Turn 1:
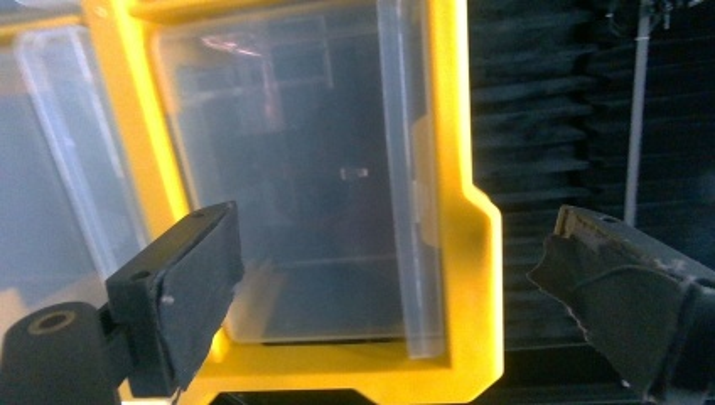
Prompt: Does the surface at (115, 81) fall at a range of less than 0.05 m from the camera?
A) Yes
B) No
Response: B

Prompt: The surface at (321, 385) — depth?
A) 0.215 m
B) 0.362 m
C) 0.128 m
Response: C

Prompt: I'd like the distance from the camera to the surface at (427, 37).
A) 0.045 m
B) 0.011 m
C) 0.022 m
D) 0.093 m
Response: D

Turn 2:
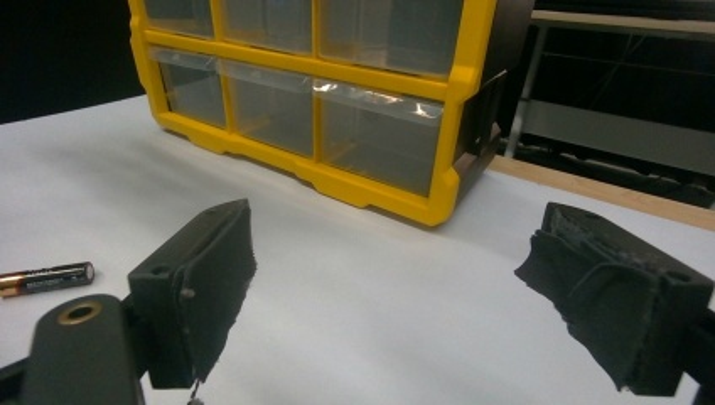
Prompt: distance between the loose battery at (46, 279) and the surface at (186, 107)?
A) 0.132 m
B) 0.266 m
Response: B

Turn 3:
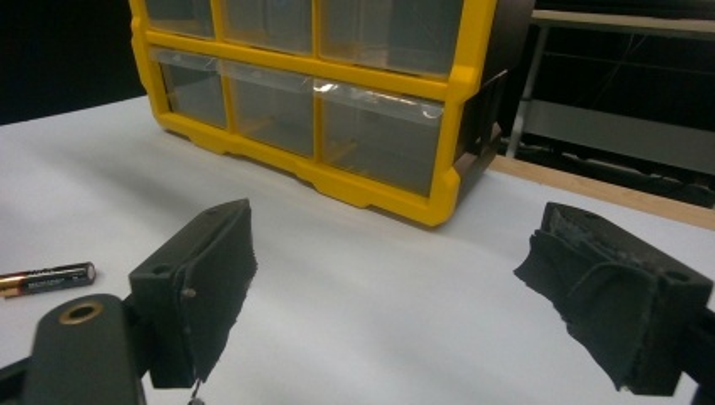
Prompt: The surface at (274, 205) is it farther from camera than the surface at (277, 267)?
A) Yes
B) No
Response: A

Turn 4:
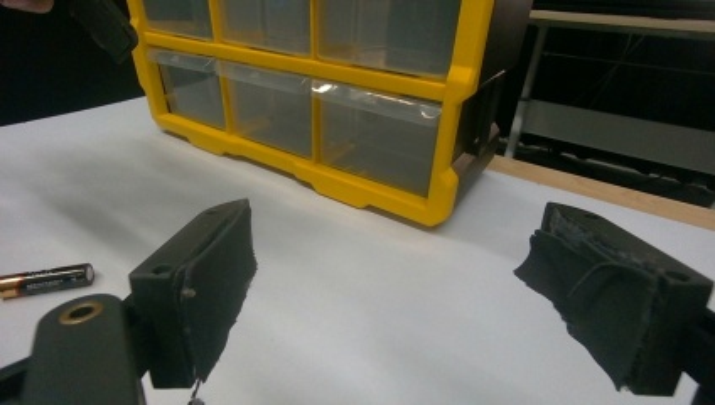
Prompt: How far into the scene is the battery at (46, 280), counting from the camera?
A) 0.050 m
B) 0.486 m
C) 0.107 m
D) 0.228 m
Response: D

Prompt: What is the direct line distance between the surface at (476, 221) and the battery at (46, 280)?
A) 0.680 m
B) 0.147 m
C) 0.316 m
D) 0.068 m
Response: C

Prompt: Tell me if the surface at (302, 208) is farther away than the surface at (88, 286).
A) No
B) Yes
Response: B

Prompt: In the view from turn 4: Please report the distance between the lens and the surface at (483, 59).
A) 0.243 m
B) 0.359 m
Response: A

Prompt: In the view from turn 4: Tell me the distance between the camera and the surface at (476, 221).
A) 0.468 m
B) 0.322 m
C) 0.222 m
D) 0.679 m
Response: B

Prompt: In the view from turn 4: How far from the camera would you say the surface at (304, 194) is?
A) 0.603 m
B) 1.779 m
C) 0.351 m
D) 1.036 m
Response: C

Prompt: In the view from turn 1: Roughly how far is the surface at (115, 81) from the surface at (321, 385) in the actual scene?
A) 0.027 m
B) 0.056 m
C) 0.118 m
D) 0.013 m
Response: C

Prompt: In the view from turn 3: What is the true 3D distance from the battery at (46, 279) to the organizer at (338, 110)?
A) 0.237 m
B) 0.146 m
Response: A

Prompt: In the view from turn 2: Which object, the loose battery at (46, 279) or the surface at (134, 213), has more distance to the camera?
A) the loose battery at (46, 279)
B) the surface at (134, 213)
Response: B

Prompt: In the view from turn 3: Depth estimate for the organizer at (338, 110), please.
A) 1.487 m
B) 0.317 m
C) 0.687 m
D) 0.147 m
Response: B

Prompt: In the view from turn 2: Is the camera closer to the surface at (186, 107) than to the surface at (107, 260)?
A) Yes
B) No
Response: B

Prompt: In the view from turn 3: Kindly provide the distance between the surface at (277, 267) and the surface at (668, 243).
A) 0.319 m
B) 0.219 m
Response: A

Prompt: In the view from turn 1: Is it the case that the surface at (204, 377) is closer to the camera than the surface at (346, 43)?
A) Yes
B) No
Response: B

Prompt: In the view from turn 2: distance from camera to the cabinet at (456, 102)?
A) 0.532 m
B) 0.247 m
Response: B

